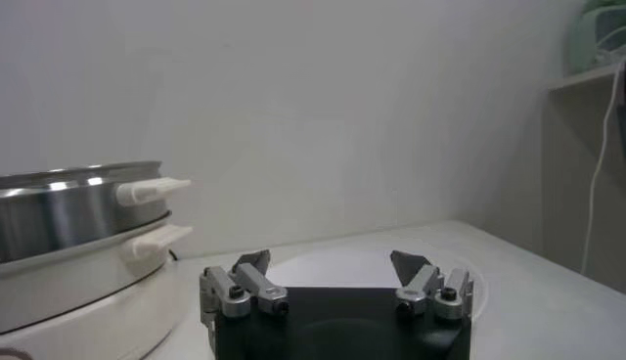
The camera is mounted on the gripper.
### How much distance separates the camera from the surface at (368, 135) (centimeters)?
73.6 cm

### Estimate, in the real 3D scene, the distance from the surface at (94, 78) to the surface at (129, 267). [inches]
22.0 in

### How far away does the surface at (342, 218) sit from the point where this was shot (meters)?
0.755 m

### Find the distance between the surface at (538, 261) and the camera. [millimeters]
472 mm

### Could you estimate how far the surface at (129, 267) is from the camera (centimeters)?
34.7 cm

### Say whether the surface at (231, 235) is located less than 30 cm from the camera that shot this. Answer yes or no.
no

